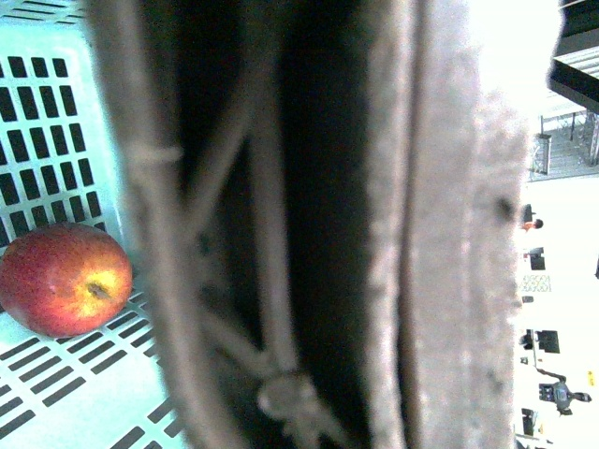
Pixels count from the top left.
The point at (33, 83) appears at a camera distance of 0.243 m.
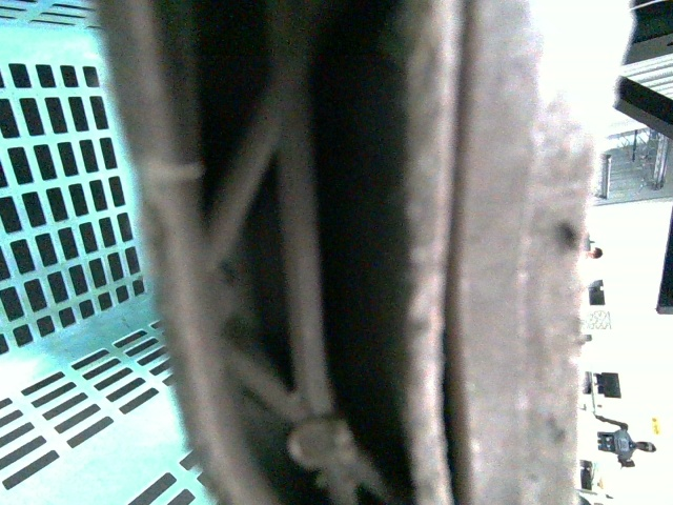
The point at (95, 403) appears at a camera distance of 0.241 m.
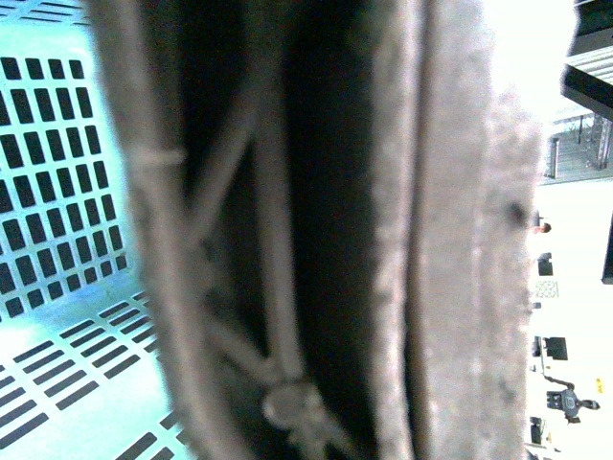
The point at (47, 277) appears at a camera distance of 0.264 m.
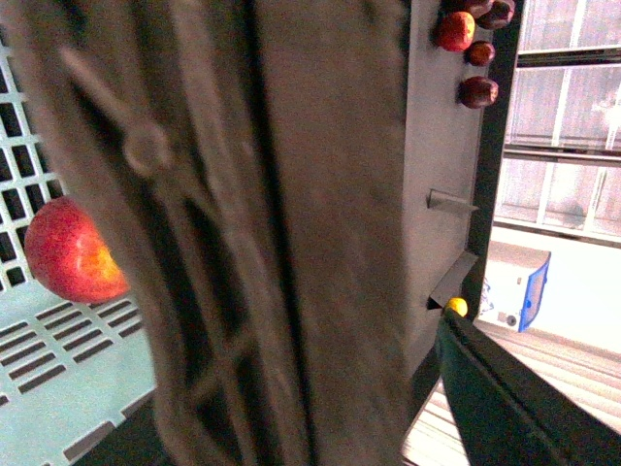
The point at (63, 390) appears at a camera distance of 0.227 m.
